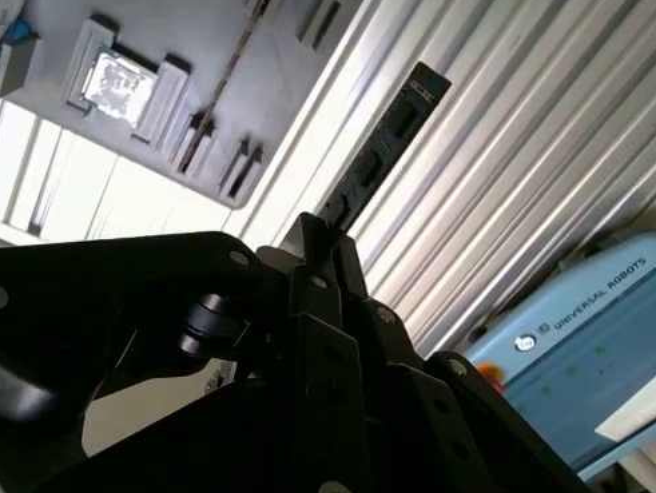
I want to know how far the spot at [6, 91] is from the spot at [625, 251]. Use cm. About 42.3 centimeters
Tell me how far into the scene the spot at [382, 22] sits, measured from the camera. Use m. About 0.334 meters
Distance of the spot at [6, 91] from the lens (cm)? About 29.6 centimeters
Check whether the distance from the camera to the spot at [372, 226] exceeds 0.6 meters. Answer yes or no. No
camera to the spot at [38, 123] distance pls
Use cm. About 33.9 centimeters
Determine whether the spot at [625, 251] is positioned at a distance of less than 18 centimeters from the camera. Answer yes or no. No
